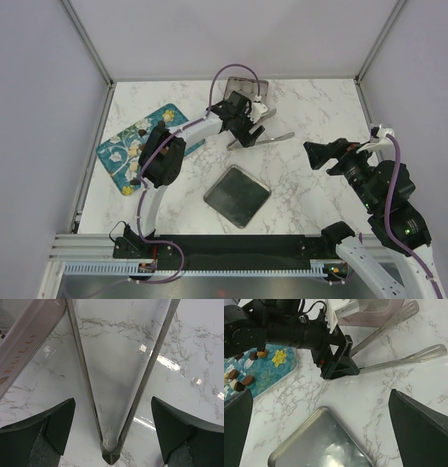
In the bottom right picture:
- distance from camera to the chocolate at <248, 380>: 27.4 in
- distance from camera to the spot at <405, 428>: 4.9 in
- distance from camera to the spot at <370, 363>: 22.1 in
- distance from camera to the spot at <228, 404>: 4.6 in
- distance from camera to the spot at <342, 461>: 19.2 in
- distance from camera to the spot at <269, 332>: 15.8 in
